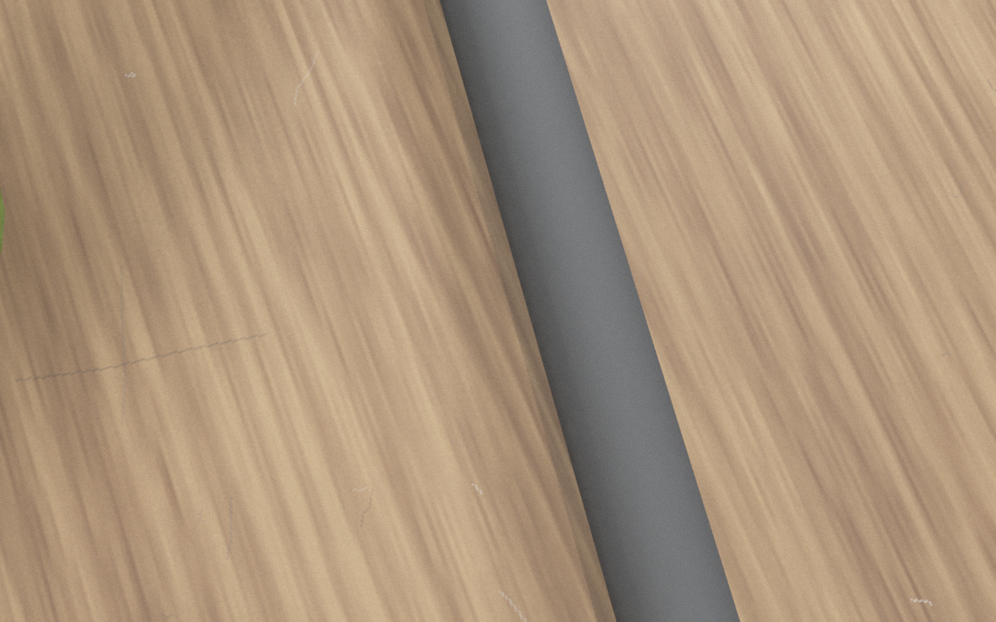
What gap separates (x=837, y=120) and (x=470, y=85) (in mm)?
93

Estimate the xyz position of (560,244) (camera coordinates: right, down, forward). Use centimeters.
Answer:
(1.4, -1.4, 24.9)

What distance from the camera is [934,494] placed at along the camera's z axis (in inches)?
10.27

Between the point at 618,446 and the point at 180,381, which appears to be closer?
the point at 618,446

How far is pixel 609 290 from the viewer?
247mm

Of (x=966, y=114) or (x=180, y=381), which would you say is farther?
(x=966, y=114)

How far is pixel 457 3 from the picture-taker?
0.269 meters

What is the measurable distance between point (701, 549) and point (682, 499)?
0.035 feet

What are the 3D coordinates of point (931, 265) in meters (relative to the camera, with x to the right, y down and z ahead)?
(0.104, -0.011, 0.276)

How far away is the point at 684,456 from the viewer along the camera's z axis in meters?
0.242

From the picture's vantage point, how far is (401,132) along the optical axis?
28.3 centimetres

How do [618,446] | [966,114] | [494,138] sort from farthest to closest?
1. [966,114]
2. [494,138]
3. [618,446]

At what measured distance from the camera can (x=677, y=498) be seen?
236 millimetres

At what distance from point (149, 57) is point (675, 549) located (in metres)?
0.175

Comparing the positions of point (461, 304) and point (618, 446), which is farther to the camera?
point (461, 304)

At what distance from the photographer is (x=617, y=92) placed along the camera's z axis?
28.7cm

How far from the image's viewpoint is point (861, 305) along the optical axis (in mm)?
273

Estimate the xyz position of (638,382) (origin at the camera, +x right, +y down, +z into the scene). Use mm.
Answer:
(30, 15, 242)

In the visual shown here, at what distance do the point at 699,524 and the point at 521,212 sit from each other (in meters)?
0.077

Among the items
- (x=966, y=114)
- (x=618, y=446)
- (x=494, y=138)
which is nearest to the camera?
(x=618, y=446)

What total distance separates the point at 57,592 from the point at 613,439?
4.98 inches

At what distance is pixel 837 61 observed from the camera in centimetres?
29.0
